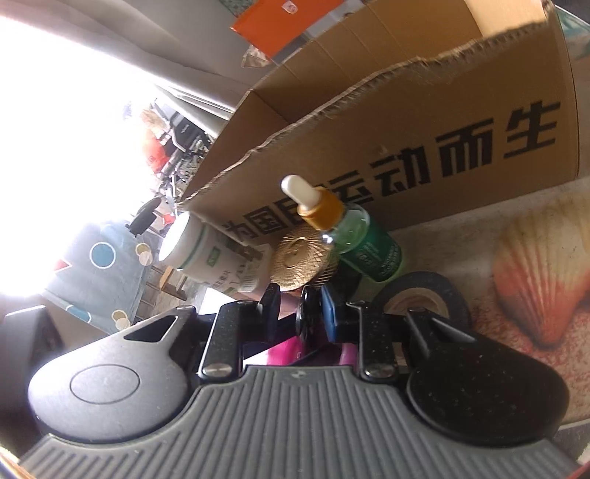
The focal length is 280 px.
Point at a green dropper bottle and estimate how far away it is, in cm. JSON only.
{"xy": [363, 245], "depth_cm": 15.9}
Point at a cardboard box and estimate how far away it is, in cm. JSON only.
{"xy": [423, 110], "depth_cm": 11.2}
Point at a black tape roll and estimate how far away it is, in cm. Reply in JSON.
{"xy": [445, 292], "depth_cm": 13.8}
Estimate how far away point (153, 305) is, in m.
2.07
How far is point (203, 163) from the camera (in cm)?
28.6
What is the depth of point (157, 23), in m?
1.00
